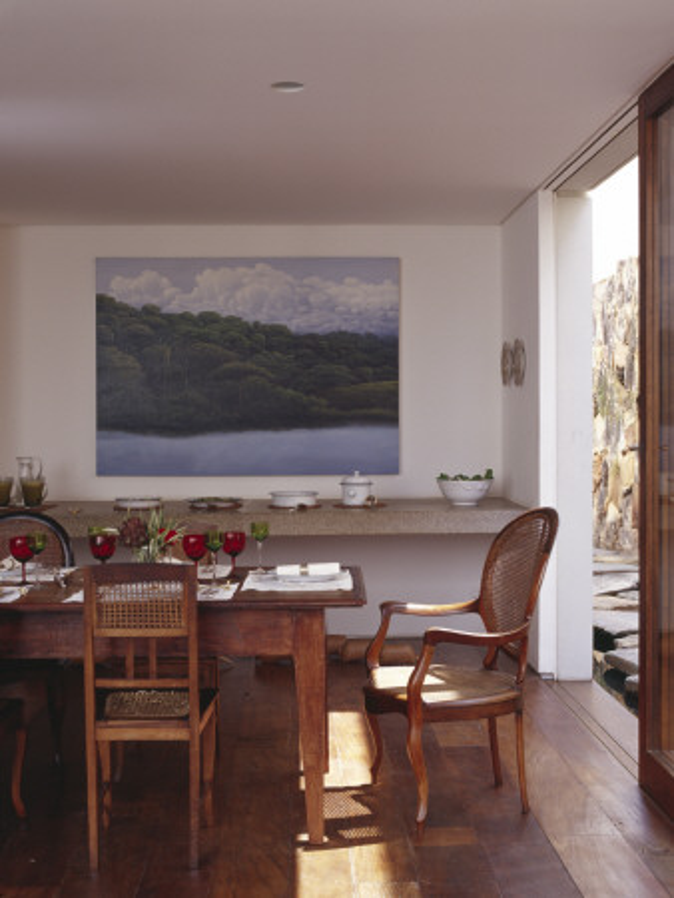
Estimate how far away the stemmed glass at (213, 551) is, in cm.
357.8
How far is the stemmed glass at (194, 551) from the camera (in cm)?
345.9
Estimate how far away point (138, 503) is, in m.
5.70
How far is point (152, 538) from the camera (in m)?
3.57
